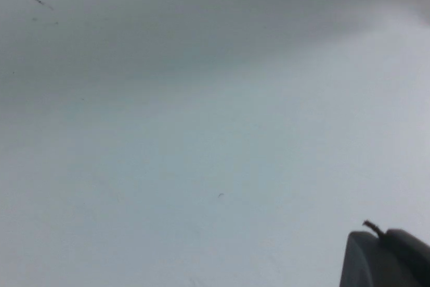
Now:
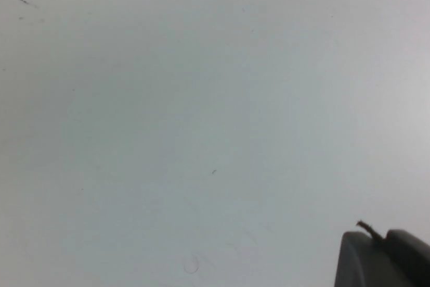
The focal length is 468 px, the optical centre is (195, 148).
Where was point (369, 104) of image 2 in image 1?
[385, 137]
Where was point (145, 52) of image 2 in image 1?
[160, 64]
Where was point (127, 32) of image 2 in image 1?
[143, 41]
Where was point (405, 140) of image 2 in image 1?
[419, 177]
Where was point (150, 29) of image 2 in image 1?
[166, 41]
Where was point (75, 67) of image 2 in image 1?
[86, 75]
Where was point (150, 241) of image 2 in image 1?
[148, 263]
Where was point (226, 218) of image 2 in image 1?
[229, 244]
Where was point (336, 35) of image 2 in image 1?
[357, 61]
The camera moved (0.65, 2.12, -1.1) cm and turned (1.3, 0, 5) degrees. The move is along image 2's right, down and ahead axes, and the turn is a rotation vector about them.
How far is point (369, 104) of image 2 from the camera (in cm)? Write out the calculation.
Same point in image 1: (385, 137)
Lens distortion: small
With the camera's turn undone = (385, 137) rotated by (-1.3, 0, -5) degrees = (384, 131)
Shift in y = 131 - 104 = 27 px
Pixels from centre = 131 - 148 = -17 px
Depth = (focal length * move down - pixels from centre * move ahead) / shift = (468 * 2.12 - (-17) * (-1.1)) / 27 = (992.16 - 18.7) / 27 = 973.46 / 27 = 36.1 cm
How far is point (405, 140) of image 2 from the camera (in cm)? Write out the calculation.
Same point in image 1: (419, 177)
Lens distortion: small
With the camera's turn undone = (419, 177) rotated by (-1.3, 0, -5) degrees = (421, 168)
Shift in y = 168 - 140 = 28 px
Pixels from centre = 168 - 148 = 20 px
Depth = (focal length * move down - pixels from centre * move ahead) / shift = (468 * 2.12 - 20 * (-1.1)) / 28 = (992.16 - (-22)) / 28 = 1014.16 / 28 = 36.2 cm
